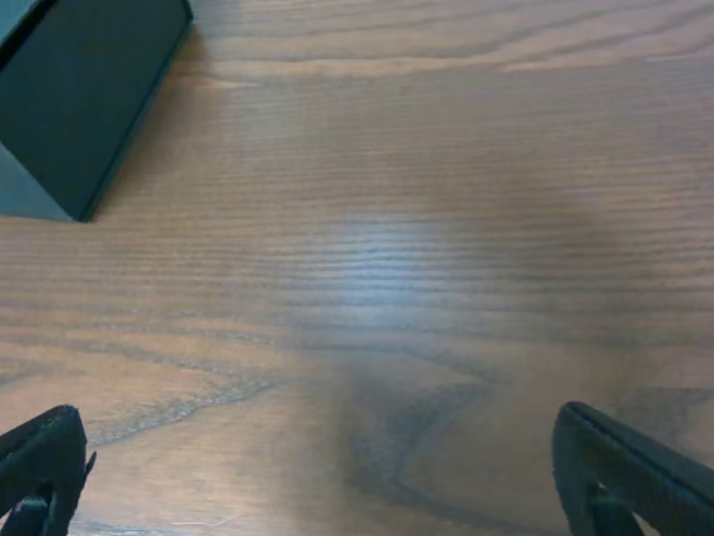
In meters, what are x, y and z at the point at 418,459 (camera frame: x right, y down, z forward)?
(0.022, 0.069, 0.177)

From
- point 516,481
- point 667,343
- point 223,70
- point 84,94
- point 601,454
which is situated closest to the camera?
point 601,454

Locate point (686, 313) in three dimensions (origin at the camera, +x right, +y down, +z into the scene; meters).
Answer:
(0.129, 0.018, 0.202)

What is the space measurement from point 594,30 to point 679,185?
0.384 feet

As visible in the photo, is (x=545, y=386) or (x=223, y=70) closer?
(x=545, y=386)

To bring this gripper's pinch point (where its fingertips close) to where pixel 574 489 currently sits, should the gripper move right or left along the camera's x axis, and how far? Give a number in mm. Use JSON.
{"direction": "right", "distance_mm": 47}

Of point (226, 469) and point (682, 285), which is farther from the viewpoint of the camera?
point (682, 285)

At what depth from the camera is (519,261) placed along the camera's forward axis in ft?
0.711

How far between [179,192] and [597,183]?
0.674 ft

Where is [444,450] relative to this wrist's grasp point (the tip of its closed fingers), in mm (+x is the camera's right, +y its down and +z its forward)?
(40, 32, 84)

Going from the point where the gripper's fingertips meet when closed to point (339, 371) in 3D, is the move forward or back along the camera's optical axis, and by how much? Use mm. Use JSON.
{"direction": "forward", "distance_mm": 100}

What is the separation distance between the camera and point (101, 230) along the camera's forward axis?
0.236 metres

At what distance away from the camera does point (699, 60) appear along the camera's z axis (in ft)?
0.898

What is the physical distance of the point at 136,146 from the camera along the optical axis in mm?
266

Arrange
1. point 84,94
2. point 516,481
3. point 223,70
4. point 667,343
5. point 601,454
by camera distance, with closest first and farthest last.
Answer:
point 601,454 < point 516,481 < point 667,343 < point 84,94 < point 223,70

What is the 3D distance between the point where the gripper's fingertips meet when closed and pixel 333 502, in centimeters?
9.0

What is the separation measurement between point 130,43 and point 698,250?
300mm

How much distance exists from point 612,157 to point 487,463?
16.0 cm

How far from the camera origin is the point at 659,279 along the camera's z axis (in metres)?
0.210

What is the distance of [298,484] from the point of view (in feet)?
0.569

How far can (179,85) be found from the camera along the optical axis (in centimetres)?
29.1

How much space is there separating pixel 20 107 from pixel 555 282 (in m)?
0.243

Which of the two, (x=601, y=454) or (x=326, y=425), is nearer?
(x=601, y=454)

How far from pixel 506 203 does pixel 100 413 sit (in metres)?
0.201

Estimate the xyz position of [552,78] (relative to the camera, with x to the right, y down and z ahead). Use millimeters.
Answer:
(106, -104, 274)

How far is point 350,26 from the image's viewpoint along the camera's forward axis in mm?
310

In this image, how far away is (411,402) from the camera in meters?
0.188
